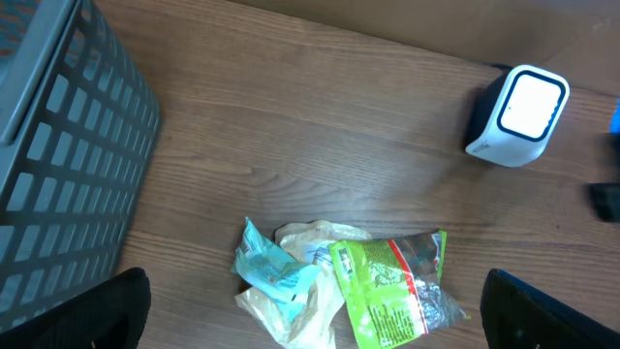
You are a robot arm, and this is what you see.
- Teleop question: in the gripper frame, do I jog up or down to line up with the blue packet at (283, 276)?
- Move the gripper down.
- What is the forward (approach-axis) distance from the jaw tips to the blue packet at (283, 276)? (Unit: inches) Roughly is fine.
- 8 inches forward.
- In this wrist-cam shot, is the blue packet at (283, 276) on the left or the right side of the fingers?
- Going by the photo, left.
